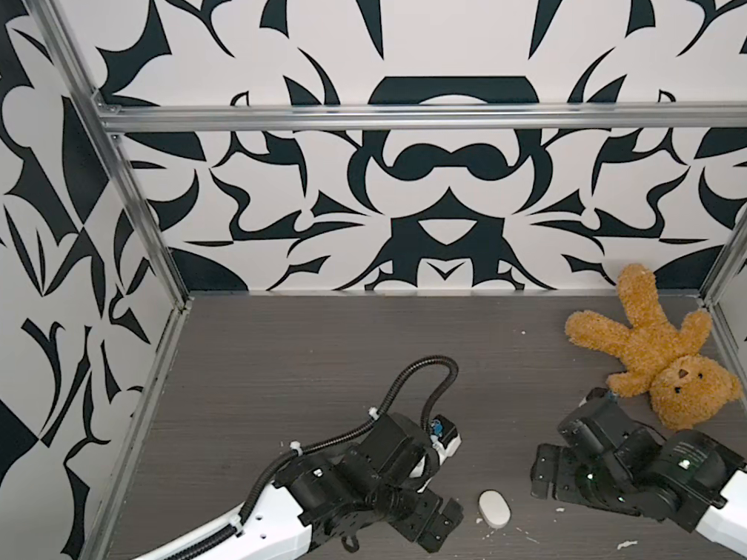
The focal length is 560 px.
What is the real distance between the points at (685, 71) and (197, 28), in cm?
77.3
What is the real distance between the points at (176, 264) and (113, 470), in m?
0.449
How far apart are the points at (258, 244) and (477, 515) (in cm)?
71.2
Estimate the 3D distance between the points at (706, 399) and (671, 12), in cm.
62.2
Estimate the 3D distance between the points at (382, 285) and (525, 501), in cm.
58.2
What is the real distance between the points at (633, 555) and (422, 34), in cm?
88.0
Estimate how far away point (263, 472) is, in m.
0.538
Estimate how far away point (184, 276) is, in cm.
124.7
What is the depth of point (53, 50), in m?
0.853
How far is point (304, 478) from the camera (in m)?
0.548
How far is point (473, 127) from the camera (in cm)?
98.9
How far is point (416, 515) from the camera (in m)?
0.682
